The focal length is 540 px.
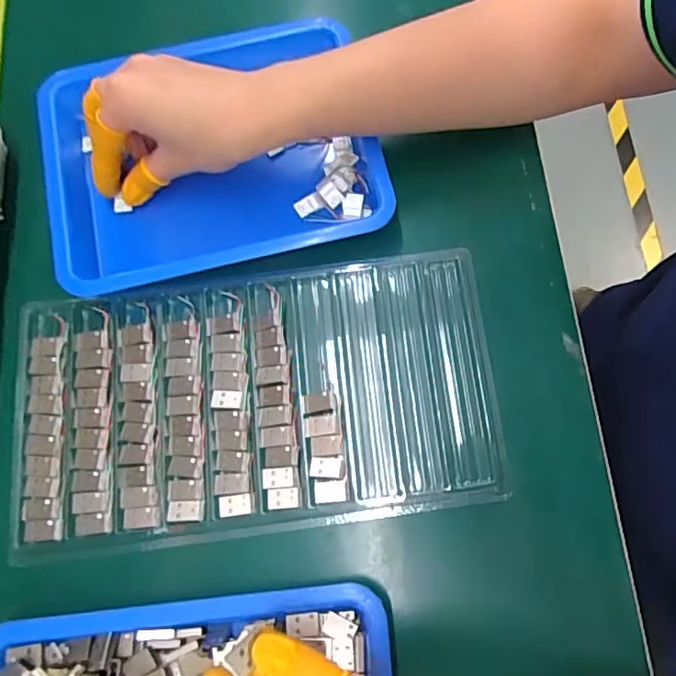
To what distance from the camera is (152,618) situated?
0.963 ft

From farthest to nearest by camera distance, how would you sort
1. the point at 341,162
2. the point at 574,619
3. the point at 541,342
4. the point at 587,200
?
the point at 587,200
the point at 341,162
the point at 541,342
the point at 574,619

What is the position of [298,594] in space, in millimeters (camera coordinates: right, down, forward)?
(-21, 139, 287)

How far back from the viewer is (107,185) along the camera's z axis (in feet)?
1.290

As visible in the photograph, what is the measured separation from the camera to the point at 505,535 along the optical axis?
1.005 feet

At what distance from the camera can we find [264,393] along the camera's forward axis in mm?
344

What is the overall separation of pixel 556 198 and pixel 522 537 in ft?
3.453

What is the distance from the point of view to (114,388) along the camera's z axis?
1.178 ft

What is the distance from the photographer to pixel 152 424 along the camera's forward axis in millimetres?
346

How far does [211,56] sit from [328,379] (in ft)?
0.799

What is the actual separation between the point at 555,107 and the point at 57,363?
35.9 centimetres

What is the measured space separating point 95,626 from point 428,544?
18.4cm

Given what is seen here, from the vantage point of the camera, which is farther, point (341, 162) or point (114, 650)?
point (341, 162)

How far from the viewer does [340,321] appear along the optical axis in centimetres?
36.1

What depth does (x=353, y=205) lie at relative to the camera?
37.0cm

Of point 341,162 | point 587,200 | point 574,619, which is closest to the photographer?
point 574,619

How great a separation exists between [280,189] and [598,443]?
0.267m

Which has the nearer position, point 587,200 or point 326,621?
point 326,621

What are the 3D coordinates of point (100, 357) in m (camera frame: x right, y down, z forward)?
(-0.147, 0.014, 0.366)

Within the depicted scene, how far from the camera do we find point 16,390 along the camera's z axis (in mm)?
370

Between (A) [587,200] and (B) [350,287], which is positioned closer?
(B) [350,287]

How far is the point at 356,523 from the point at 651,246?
3.596ft

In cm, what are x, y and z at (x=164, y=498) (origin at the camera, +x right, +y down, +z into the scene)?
(-10.0, 9.6, 33.1)
